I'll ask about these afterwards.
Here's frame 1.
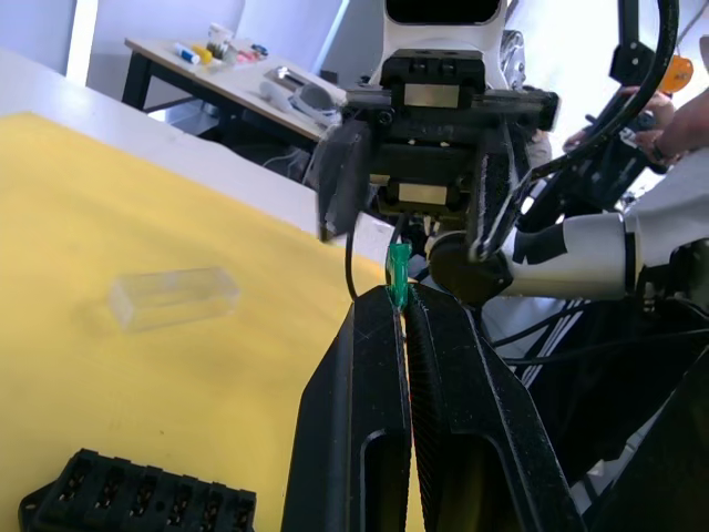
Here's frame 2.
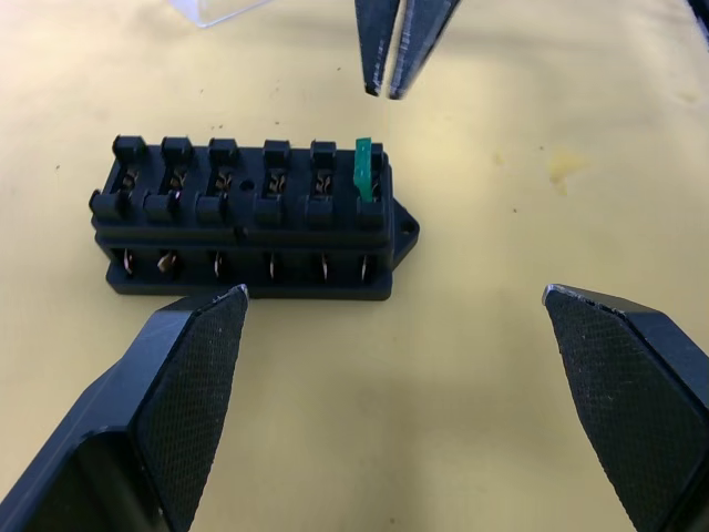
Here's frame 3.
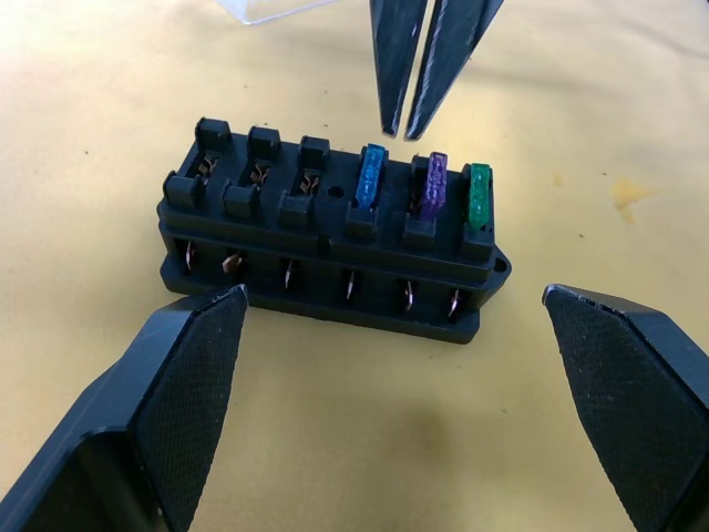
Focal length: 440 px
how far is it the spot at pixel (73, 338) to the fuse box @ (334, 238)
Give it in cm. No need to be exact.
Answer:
8
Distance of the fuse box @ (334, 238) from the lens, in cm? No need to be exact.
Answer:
11
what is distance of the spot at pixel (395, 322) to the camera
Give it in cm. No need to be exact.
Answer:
13
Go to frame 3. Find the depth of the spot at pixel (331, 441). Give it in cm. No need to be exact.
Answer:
11
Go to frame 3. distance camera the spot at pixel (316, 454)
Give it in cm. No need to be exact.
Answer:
11
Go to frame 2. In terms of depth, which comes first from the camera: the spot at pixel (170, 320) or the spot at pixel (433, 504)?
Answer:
spot at pixel (170, 320)
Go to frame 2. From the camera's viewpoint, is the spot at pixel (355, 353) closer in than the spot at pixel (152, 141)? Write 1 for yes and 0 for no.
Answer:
1
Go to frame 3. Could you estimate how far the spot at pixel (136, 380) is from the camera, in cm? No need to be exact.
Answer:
6
